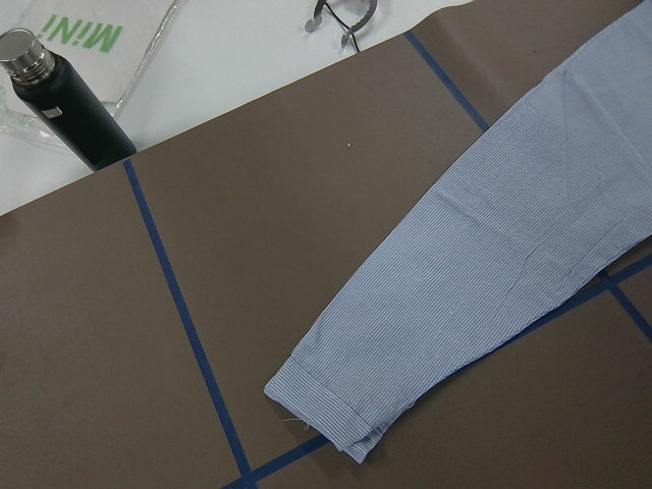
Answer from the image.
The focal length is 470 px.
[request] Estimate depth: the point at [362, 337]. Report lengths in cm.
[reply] 47.6cm
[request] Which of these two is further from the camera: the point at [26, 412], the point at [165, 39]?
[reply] the point at [165, 39]
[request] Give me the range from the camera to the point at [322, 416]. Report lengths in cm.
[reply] 44.7cm
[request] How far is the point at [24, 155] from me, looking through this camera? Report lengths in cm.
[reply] 72.9cm
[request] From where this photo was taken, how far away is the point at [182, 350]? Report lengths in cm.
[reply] 48.9cm
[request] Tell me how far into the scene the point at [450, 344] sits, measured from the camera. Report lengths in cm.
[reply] 46.5cm
